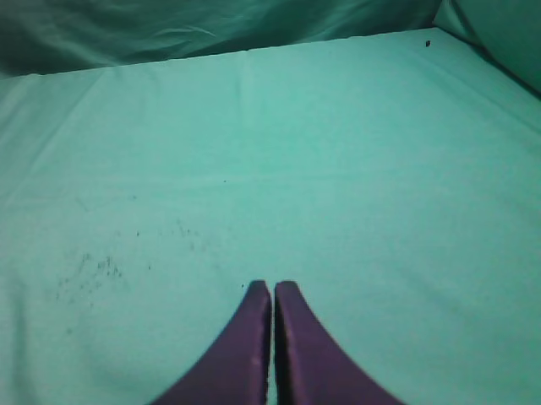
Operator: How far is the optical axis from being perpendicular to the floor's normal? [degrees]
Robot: 40
